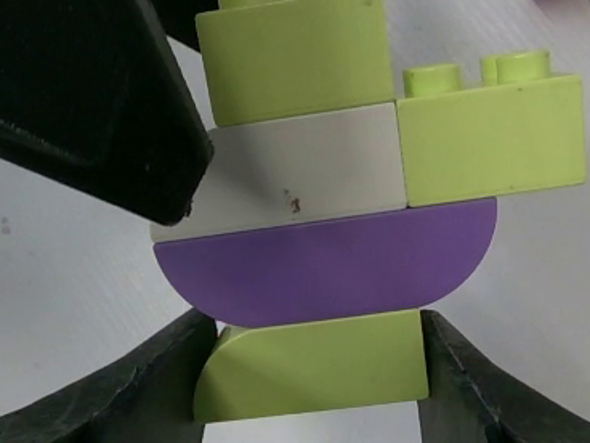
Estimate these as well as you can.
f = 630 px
Question: What's the camera's distance to the spot at (48, 36)?
1) 3.7cm
2) 7.0cm
Answer: 2) 7.0cm

Question: For this image, determine the depth of the spot at (403, 352).
1) 11.8cm
2) 5.6cm
Answer: 1) 11.8cm

Question: What depth would a depth sensor at the camera report for the spot at (143, 77)?
1) 15.5cm
2) 7.5cm
3) 32.0cm
Answer: 2) 7.5cm

Question: Please tell me the depth of the spot at (574, 262) as seen from the camera.
1) 26.6cm
2) 12.6cm
Answer: 1) 26.6cm

Question: For the spot at (406, 58) and the spot at (377, 339), whose distance to the camera is larger?
1) the spot at (406, 58)
2) the spot at (377, 339)
Answer: 1) the spot at (406, 58)

Question: I'd like the distance from the camera to the spot at (175, 215).
1) 15.4cm
2) 4.4cm
3) 8.2cm
Answer: 3) 8.2cm

